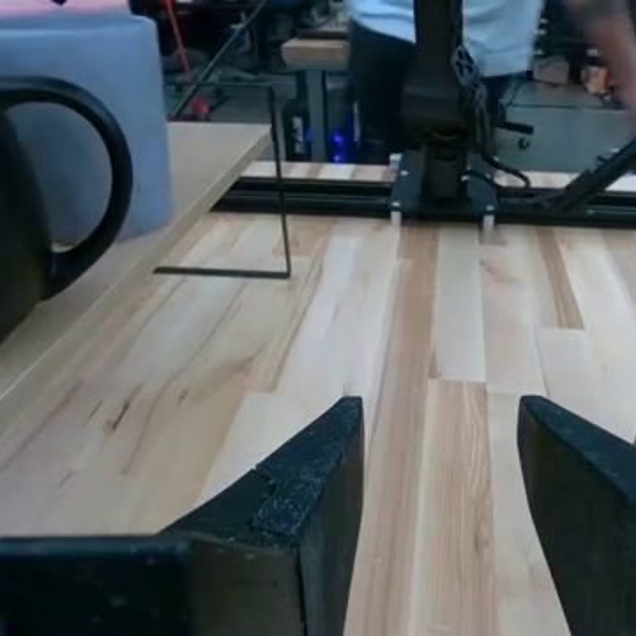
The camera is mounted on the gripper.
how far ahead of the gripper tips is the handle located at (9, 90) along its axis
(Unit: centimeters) 10
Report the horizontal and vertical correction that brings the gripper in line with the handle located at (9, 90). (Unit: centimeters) left 14, up 6
